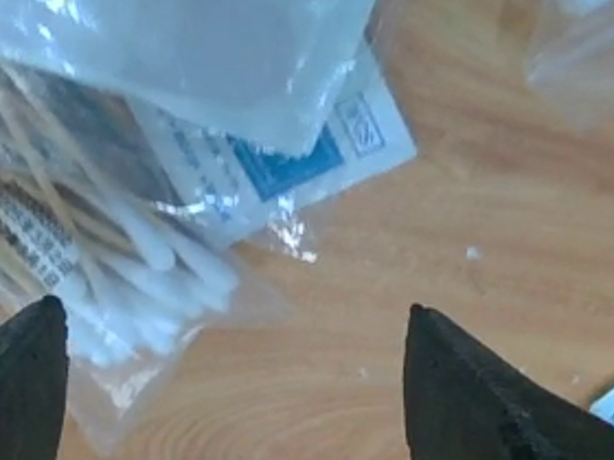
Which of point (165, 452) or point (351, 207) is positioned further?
point (165, 452)

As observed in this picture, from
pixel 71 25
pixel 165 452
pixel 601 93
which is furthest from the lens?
pixel 165 452

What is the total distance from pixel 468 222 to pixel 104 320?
0.278ft

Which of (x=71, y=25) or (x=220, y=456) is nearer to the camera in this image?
(x=71, y=25)

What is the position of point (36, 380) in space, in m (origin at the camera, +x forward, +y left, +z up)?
(0.123, 0.036, -0.020)

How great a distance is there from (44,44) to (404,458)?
5.48 inches

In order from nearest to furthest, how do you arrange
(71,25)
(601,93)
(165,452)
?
(71,25) → (601,93) → (165,452)

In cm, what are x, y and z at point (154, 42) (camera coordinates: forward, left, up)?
(18.4, 3.0, 3.7)

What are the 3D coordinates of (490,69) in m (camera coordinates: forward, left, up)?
(0.203, -0.038, 0.034)

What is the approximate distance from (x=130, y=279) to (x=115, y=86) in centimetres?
4.2

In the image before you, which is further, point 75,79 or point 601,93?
point 601,93

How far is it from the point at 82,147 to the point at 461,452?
0.11 metres

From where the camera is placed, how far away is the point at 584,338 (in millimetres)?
237

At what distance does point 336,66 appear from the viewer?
19.0 cm

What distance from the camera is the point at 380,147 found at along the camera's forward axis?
0.669 feet

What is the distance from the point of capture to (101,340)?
0.21 metres

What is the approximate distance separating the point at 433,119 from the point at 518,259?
0.04 m

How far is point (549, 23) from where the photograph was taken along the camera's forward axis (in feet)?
0.66

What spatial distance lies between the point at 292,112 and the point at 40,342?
0.271 feet

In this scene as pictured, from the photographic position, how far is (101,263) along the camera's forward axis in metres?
0.20

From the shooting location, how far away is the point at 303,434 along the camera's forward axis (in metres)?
0.24

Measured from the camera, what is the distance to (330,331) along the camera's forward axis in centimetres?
22.8

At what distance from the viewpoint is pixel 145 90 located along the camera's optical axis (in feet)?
0.62
